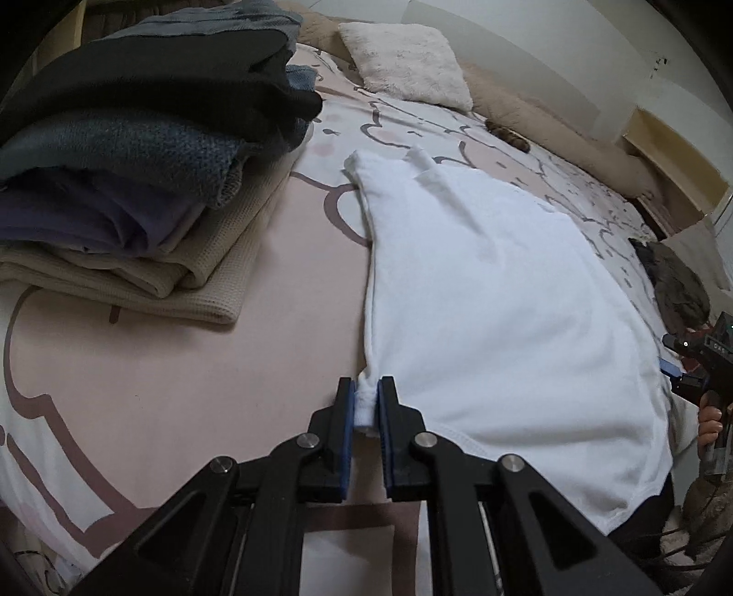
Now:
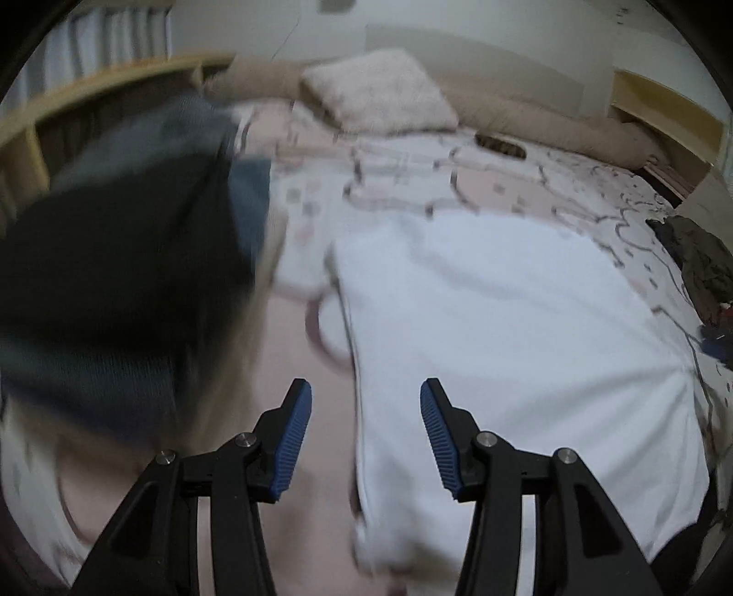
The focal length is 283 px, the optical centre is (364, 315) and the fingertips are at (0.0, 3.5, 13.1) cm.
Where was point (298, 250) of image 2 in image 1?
[318, 158]
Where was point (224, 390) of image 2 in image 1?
[244, 233]
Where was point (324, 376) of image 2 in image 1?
[340, 238]
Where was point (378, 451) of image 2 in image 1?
[389, 309]
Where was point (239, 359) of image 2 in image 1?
[261, 211]
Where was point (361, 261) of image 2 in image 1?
[380, 170]
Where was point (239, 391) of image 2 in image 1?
[256, 239]
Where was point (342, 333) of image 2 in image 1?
[358, 216]
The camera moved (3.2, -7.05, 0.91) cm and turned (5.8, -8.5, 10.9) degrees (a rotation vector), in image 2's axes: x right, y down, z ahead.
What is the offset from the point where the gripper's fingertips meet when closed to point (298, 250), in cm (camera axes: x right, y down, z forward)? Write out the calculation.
In image 1: (318, 158)
Lens distortion: too large to triangulate
Depth ~ 28.3 cm
Right of the camera ~ -6.8 cm
Down from the camera ~ -6.7 cm
From the fingertips = (right, down, depth) - fingertips = (-6.8, -6.7, 28.3) - (0.0, 3.5, 13.1) = (-6.8, -10.2, 15.2) cm
Would the fingertips close on that exact spot? no
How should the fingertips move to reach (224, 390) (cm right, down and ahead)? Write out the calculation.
In image 1: (244, 233)
Lens distortion: too large to triangulate
Depth ~ 16.3 cm
Right of the camera ~ -9.1 cm
Down from the camera ~ 4.9 cm
From the fingertips = (right, down, depth) - fingertips = (-9.1, 4.9, 16.3) - (0.0, 3.5, 13.1) = (-9.1, 1.4, 3.2) cm
Would the fingertips close on that exact spot? no
